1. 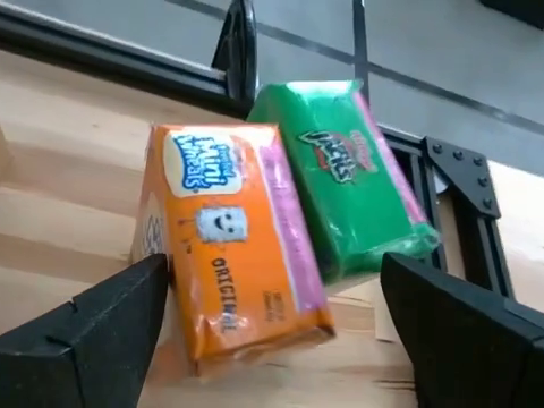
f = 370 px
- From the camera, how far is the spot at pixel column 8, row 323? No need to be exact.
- 169 mm
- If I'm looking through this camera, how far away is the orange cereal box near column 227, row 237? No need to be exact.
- 103 mm
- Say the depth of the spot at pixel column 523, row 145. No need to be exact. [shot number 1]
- 1891 mm
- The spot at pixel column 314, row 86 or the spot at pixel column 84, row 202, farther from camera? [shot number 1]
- The spot at pixel column 84, row 202
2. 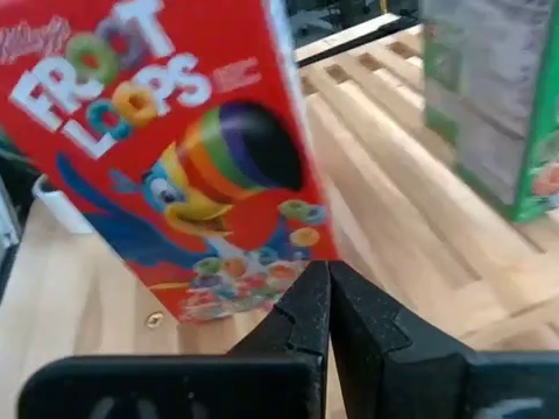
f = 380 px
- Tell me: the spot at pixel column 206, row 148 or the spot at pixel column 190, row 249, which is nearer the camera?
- The spot at pixel column 206, row 148
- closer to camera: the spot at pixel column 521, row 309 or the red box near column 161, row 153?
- The red box near column 161, row 153
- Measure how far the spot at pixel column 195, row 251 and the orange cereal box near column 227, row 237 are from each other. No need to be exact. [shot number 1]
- 10 mm
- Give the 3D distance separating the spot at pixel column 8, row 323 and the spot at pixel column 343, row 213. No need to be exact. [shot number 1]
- 169 mm
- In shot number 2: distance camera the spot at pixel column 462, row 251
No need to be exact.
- 146 mm
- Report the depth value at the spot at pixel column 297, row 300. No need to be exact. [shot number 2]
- 77 mm
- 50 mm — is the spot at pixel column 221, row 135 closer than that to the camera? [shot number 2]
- Nope
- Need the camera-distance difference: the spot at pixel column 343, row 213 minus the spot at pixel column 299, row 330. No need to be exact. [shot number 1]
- 25 mm
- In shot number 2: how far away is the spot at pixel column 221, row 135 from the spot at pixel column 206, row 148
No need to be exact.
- 6 mm
